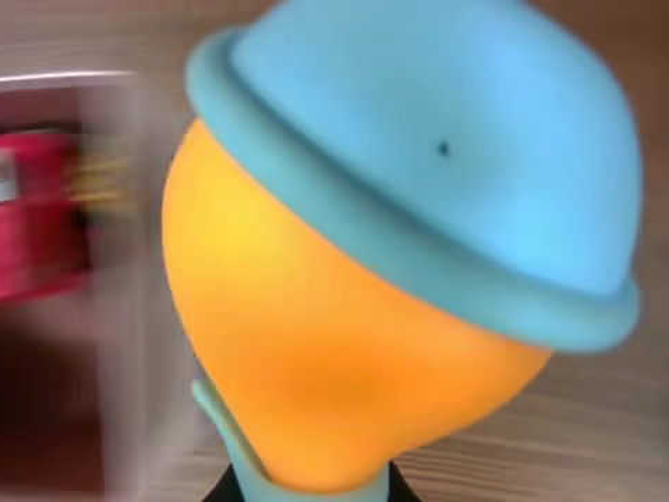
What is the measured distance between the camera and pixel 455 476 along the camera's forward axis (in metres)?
0.26

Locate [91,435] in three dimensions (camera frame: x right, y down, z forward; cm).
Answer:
(-15.6, 11.8, 28.5)

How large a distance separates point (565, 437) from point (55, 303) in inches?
12.47

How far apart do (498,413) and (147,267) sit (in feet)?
0.74

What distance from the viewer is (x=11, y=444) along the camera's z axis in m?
0.28

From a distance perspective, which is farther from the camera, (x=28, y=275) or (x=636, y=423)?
(x=636, y=423)

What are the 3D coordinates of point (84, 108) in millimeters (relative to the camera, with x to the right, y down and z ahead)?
(-156, -89, 276)

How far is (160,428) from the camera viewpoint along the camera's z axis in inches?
11.04

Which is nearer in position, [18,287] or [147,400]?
[18,287]

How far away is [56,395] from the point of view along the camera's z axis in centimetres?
28.6

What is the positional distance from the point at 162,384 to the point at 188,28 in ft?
0.71

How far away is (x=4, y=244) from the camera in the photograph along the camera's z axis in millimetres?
222

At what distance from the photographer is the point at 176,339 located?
27.6 centimetres

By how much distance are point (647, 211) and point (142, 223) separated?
11.32 inches

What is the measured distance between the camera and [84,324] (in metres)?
0.28

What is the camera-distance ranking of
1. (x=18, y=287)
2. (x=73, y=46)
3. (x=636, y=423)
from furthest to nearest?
1. (x=73, y=46)
2. (x=636, y=423)
3. (x=18, y=287)

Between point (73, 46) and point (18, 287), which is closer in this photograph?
point (18, 287)

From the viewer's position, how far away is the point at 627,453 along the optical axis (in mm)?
250

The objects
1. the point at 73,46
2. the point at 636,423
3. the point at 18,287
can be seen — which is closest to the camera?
the point at 18,287

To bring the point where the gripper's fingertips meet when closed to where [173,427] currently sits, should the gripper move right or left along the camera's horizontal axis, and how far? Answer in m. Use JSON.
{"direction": "left", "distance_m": 0.098}

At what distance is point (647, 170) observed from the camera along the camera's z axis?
0.798ft

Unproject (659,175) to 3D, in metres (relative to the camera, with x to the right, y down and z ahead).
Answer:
(0.173, -0.040, 0.242)

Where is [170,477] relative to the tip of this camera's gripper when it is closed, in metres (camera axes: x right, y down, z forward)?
(-0.101, 0.108, 0.186)

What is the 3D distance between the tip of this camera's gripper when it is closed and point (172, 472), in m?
0.23

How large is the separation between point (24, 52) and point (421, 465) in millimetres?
354

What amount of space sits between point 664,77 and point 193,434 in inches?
13.19

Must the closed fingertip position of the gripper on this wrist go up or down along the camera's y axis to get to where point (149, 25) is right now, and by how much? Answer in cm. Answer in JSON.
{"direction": "up", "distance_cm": 17.2}
